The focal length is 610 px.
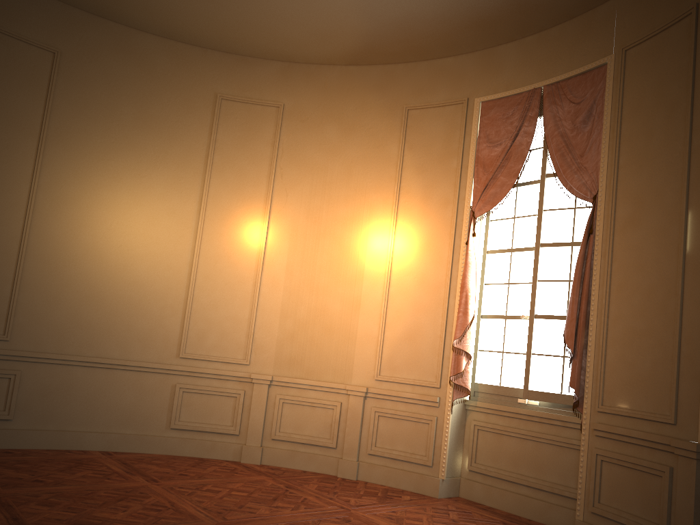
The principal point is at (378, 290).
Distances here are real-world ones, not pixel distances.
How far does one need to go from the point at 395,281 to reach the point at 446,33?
7.85 ft

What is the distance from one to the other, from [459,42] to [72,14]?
12.4 ft

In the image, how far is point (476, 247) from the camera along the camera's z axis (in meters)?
5.83

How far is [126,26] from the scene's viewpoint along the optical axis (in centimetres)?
621

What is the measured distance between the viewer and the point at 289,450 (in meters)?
6.06

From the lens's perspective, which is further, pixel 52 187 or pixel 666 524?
pixel 52 187

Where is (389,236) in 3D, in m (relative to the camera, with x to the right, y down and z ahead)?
(0.12, -0.54, 6.09)

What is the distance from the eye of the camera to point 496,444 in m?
5.40

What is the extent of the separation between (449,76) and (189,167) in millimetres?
2844

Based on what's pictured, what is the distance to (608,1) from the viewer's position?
4.94 metres

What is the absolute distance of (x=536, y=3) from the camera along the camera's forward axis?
5.09 metres

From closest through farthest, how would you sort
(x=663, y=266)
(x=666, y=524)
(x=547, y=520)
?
(x=666, y=524), (x=663, y=266), (x=547, y=520)

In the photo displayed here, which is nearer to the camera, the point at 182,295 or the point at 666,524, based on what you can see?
the point at 666,524

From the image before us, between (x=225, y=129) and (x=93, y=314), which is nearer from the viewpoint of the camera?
(x=93, y=314)

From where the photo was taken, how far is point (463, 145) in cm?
585

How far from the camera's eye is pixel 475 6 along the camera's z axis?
17.1 feet

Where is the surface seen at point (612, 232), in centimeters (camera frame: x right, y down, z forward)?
(175, -44, 454)

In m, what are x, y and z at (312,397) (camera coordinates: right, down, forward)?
(-0.67, 1.08, 6.12)

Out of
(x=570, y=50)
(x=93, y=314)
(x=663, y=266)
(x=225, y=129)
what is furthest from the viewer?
(x=225, y=129)

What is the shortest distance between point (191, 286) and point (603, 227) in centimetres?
401

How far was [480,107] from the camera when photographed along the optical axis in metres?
5.83

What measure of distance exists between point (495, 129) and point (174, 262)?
3459 millimetres

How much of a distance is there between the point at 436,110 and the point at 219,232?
2.56 metres
